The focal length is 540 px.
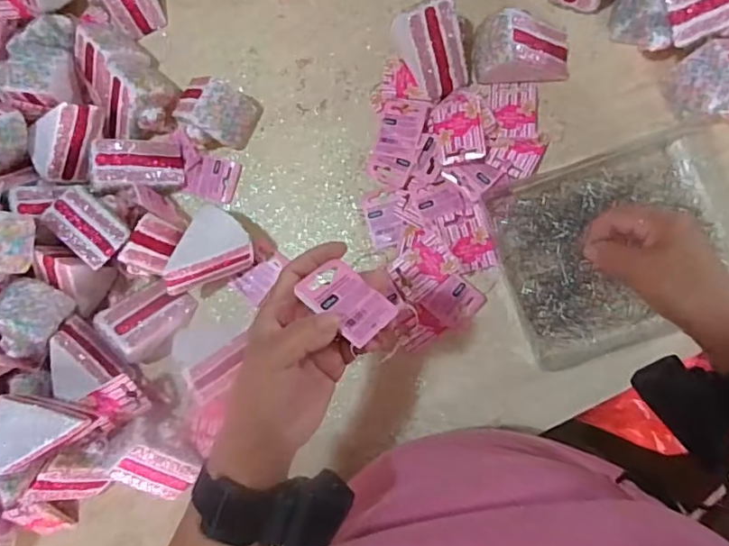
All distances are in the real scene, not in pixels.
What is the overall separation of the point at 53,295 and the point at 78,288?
3.2 cm

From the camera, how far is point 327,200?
1.893 feet

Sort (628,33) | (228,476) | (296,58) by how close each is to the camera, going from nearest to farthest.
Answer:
(228,476), (628,33), (296,58)

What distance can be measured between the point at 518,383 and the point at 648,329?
0.427ft

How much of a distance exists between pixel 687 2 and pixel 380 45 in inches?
11.17

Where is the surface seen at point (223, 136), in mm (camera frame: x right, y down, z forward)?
(-149, -144, 557)

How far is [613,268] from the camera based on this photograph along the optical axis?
1.356 ft

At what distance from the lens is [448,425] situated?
54.7cm

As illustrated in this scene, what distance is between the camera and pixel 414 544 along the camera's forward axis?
289mm

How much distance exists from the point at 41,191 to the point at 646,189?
2.057 ft

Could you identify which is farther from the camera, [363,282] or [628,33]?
[628,33]

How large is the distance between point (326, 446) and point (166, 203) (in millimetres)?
309

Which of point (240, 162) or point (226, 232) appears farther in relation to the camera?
point (240, 162)

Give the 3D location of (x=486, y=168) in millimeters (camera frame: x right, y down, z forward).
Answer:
(121, -104, 534)

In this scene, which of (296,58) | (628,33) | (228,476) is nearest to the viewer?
(228,476)

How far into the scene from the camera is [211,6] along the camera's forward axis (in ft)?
2.00

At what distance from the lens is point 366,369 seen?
0.56 meters

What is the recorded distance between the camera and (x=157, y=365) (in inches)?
23.52

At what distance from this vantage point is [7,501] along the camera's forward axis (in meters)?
0.56

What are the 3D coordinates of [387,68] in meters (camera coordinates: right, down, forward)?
(0.024, -0.217, 0.560)

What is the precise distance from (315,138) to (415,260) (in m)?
0.17

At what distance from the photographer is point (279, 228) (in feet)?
1.91

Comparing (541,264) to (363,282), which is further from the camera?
(541,264)
